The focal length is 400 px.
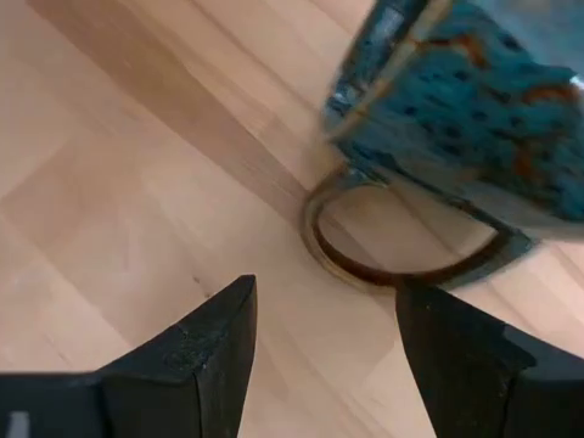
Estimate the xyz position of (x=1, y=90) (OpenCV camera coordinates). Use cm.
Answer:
(-11.8, -5.2, 16.1)

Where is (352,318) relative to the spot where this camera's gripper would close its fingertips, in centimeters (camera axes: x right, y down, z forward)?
(1.4, 2.2, 5.3)

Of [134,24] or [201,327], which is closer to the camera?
[201,327]

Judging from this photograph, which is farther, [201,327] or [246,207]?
[246,207]

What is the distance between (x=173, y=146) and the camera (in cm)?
16.4

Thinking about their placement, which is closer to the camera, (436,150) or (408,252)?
(436,150)

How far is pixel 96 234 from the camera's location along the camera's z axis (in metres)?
0.157

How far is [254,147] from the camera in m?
0.168

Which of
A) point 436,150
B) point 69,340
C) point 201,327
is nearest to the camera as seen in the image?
point 201,327

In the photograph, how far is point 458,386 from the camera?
74mm

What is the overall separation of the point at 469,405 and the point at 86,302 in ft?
0.456

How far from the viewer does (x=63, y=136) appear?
6.31 inches

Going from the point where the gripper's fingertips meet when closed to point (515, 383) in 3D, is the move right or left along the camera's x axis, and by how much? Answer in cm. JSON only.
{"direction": "right", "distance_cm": 2.2}

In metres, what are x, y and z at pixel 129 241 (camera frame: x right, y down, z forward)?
(-0.065, 0.009, 0.158)

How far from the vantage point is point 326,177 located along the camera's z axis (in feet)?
0.553

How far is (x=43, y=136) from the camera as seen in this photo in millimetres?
160

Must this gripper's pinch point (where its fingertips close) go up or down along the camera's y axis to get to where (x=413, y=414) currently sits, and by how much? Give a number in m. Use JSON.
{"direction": "down", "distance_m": 0.061}

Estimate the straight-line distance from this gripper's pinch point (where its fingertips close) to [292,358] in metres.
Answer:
0.062

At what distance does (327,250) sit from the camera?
16.5 centimetres

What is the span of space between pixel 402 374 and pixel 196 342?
120mm

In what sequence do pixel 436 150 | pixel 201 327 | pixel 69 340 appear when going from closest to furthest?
pixel 201 327 < pixel 436 150 < pixel 69 340

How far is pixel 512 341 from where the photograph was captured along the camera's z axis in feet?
0.221

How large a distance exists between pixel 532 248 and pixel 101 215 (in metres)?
0.182

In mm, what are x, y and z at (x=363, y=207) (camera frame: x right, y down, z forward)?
(30, -5, 169)

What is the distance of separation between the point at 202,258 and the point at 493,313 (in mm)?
126

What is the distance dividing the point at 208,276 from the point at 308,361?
53mm

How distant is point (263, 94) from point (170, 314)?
0.099m
